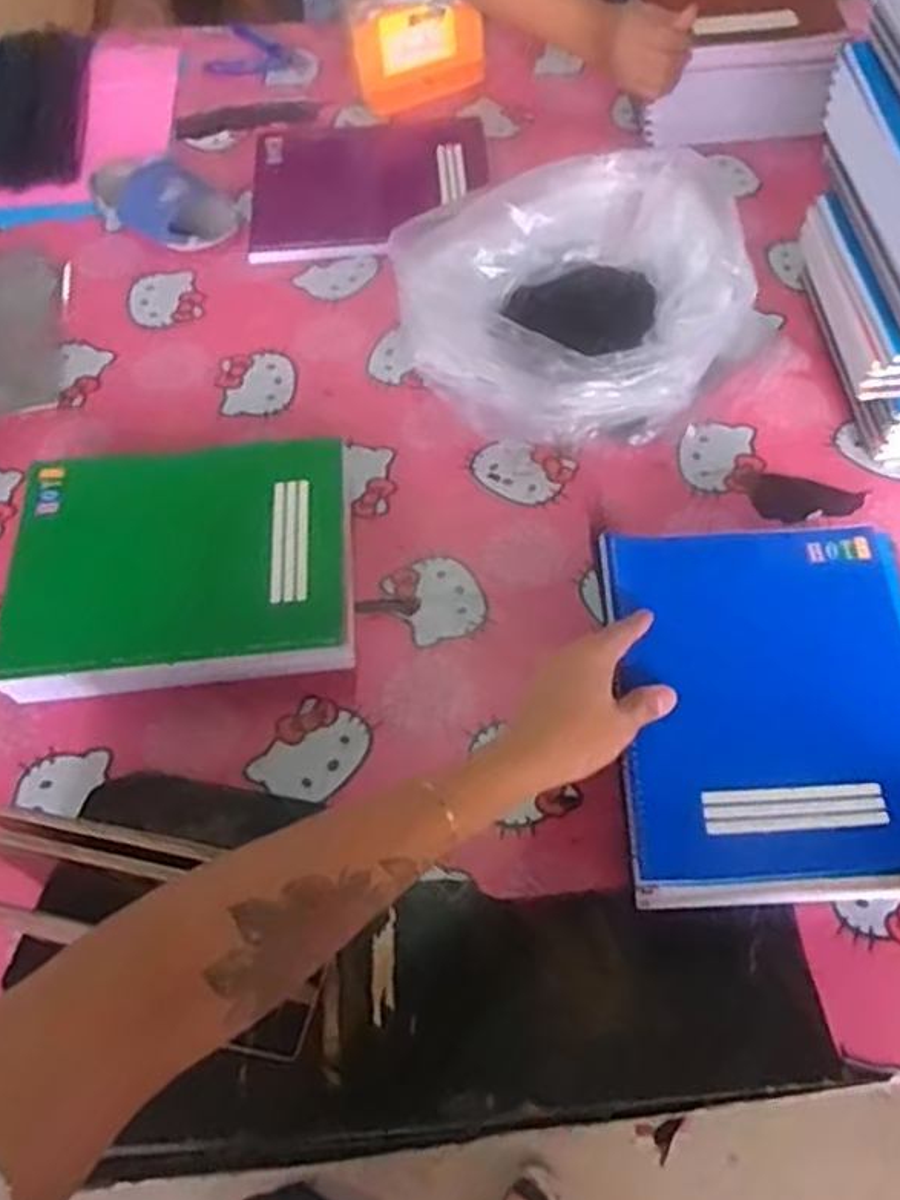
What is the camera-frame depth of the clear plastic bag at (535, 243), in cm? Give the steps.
Edge pixels: (396, 297), (757, 297)
True size across the view ≈ 31.2 cm
Size in pixels = 757 − 396 = 361 px
Focal length ≈ 930 px
Distance = focal length × true size / size in pixels = 930 × 31.2 / 361 = 80.4 cm
